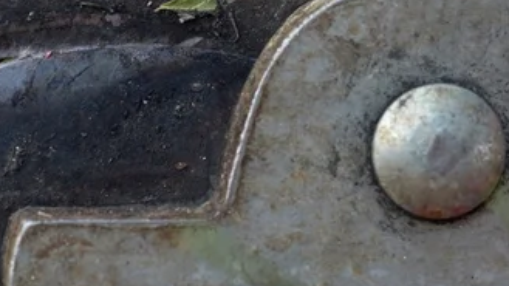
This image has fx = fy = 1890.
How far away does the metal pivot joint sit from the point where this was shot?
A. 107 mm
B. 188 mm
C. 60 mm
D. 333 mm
B
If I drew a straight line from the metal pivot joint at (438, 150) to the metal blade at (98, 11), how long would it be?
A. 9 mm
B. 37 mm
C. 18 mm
B
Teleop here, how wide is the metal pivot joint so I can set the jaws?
13 mm
